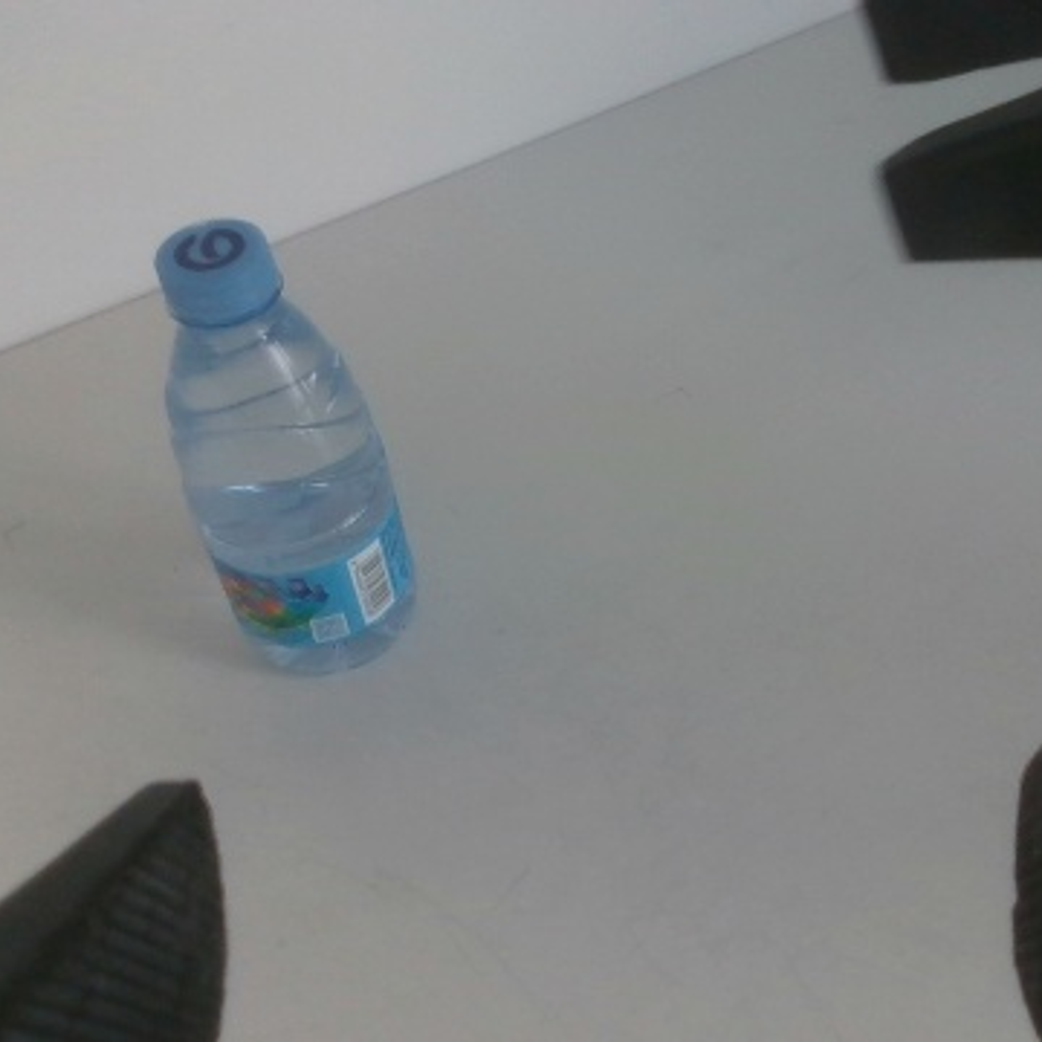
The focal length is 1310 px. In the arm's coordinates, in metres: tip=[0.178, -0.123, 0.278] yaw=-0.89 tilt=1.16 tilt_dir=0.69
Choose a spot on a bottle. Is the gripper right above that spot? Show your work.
Bottle: pixel (290, 461)
Spot straight below the gripper: below the picture
Offset right in the picture ~ -0.100 m
Offset up in the picture ~ 0.237 m
Picture right, in the arm's axes = (cos(yaw), sin(yaw)) = (cos(-0.89), sin(-0.89)) = (0.629, -0.777)
Picture up, in the arm's axes = (-sin(yaw), cos(yaw)) = (0.777, 0.629)
Move = offset right * picture right + offset up * picture up = -0.100 * (0.629, -0.777) + 0.237 * (0.777, 0.629) = (0.121, 0.227) m
Target = tip + move = (0.178, -0.123) + (0.121, 0.227) = (0.299, 0.104) m
Distance to move = sqrt(0.121**2 + 0.227**2) = 0.257 m
Lined up (within 0.02 m)? 0.257 >= 0.02, so no
